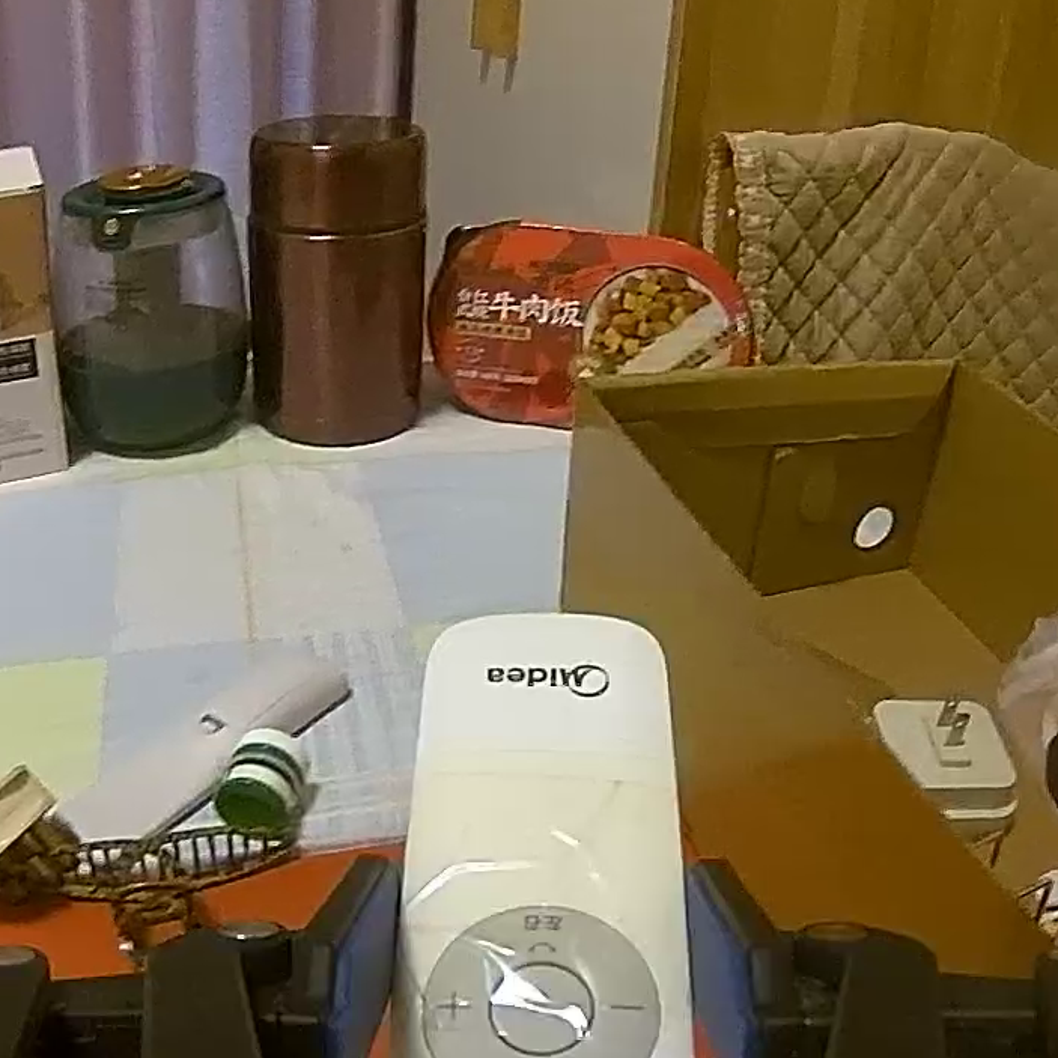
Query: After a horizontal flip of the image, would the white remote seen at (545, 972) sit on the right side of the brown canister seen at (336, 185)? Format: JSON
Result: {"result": "no"}
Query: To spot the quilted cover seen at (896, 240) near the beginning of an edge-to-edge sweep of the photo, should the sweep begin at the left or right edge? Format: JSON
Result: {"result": "right"}
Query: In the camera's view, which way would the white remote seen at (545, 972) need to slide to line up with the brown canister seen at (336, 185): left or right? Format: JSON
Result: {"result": "left"}
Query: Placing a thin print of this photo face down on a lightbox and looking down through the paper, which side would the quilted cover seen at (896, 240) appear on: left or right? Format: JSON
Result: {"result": "left"}
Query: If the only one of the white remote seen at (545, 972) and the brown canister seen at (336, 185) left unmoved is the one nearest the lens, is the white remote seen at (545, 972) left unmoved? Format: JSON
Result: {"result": "yes"}
